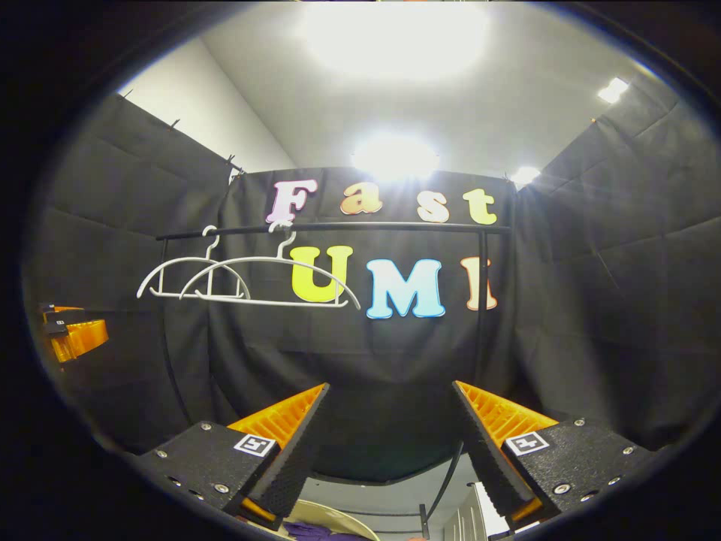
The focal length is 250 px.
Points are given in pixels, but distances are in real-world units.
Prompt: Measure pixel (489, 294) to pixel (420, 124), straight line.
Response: ~2.20m

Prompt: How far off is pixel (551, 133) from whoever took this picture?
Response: ~1.54m

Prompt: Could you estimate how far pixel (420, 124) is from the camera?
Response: ~2.09m

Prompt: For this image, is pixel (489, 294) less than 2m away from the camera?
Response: yes

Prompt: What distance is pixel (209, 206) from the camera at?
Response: ~1.24m

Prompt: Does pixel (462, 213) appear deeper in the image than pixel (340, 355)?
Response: yes

